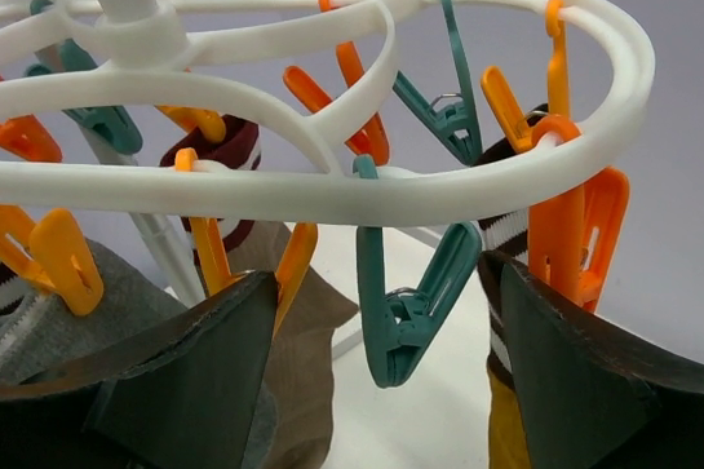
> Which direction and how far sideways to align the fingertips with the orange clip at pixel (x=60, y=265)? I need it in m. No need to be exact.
Looks like 0.11 metres to the left.
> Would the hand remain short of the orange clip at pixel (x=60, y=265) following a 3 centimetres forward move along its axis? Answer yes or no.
No
